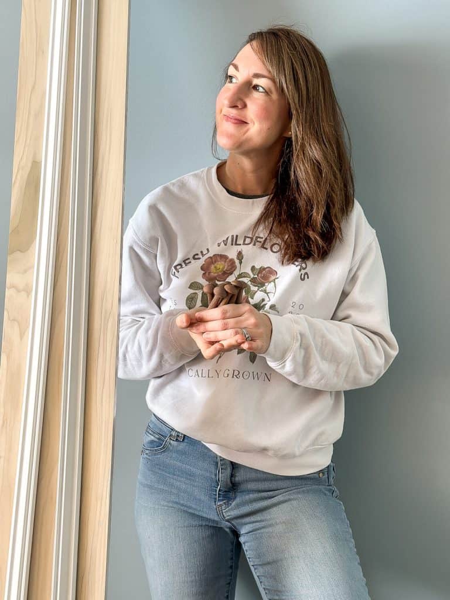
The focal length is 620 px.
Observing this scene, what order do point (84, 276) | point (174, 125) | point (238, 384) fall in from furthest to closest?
point (174, 125) > point (238, 384) > point (84, 276)

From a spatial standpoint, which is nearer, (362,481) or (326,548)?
(326,548)

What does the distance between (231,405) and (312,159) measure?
1.43ft

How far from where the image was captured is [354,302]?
3.43 ft

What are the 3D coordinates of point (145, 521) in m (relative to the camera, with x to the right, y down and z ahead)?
(-0.13, 0.36, 1.01)

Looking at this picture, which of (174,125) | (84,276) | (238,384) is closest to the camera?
(84,276)

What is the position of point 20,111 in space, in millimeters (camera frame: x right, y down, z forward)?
(-255, -235, 771)

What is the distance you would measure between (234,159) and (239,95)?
12 centimetres

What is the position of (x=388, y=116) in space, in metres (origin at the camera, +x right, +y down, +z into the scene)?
(0.31, -0.35, 1.17)

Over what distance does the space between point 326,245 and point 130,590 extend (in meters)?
0.78

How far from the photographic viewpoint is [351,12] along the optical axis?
1.18m

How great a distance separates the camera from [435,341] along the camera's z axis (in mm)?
1145

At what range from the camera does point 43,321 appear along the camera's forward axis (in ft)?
2.53

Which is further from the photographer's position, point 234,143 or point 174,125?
point 174,125

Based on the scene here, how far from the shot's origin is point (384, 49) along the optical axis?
1.16m

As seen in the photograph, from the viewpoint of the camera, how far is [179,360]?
1.03 meters

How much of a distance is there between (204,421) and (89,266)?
33 centimetres

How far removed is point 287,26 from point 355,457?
2.76 feet

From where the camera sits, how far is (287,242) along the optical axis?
3.43 ft

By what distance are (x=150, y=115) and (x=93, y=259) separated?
1.64ft

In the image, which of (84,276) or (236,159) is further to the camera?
(236,159)

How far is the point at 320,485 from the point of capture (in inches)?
40.3

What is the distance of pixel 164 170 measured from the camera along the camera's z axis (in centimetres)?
124
